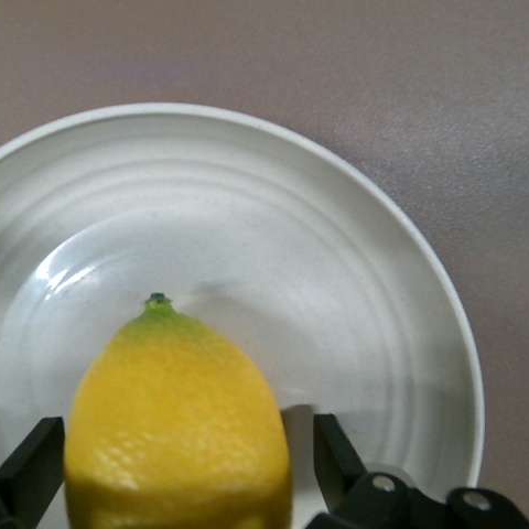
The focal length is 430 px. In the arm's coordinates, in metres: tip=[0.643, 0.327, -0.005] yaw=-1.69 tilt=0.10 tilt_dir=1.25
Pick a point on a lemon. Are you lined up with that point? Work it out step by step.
Lemon: pixel (175, 445)
Where the gripper would land: (190, 420)
Gap right in the image ~ 0.007 m, ignoring height (the point only appears left of the landing spot because of the viewpoint)
Gap up in the image ~ 0.023 m, ignoring height (the point only appears below the landing spot because of the viewpoint)
Image right, in the arm's axes = (cos(yaw), sin(yaw)) = (cos(-1.69), sin(-1.69)) = (-0.119, -0.993)
Image up, in the arm's axes = (-sin(yaw), cos(yaw)) = (0.993, -0.119)
Move = gap right * image right + gap up * image up = 0.007 * (-0.119, -0.993) + 0.023 * (0.993, -0.119) = (0.022, -0.010) m
Target = tip + move = (0.643, 0.327) + (0.022, -0.010) = (0.665, 0.317) m
Length of the move = sqrt(0.022**2 + (-0.010)**2) = 0.024 m
Lined up (within 0.02 m)? 0.024 >= 0.02, so no
